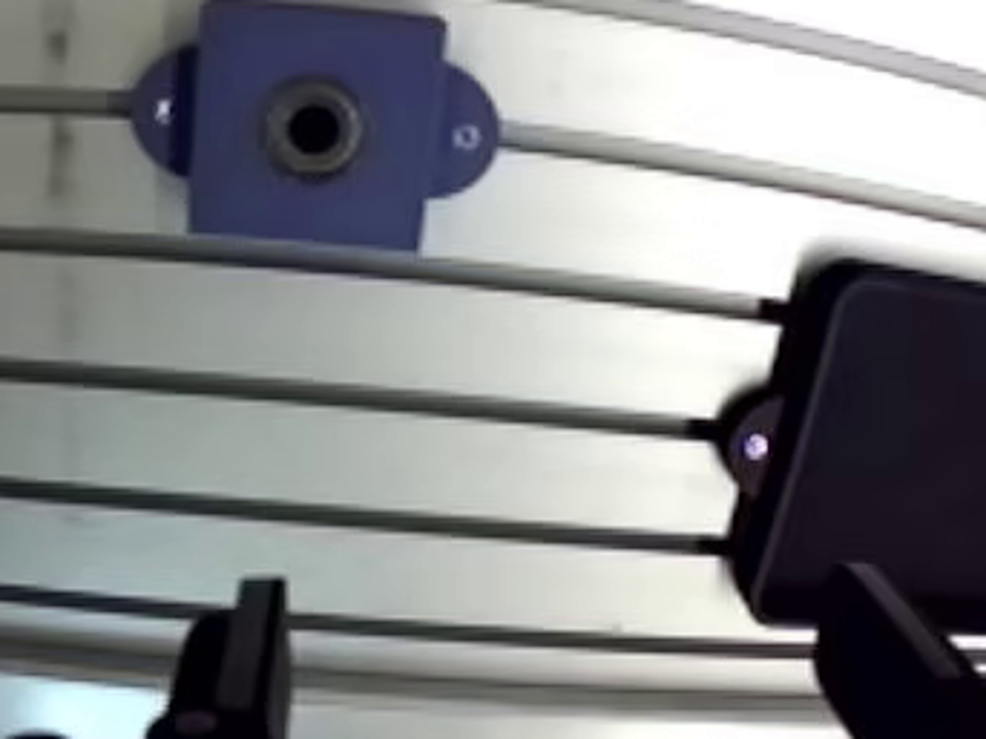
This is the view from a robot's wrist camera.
> How far does the blue housing extend at its longest (inches)?
4.7 in.
> Estimate the real-world distance between the black square tray located at (978, 452) and the slotted aluminium table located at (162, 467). I need it in inches.
12.9 in.
> Straight-line distance, the blue housing located at (254, 188) to the bearing located at (314, 125) (inches)?
1.1 in.
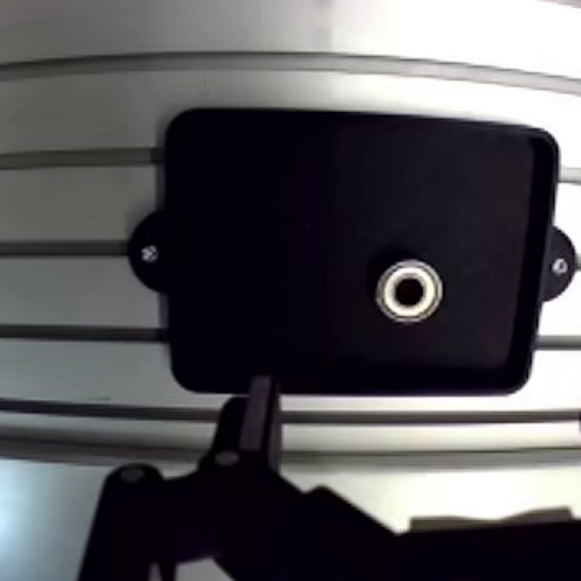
> How far does the tray extend at its longest (inches)?
8.7 in.
> Estimate the real-world distance between the bearing located at (409, 292) and the tray located at (270, 198). I need it in inches.
3.5 in.
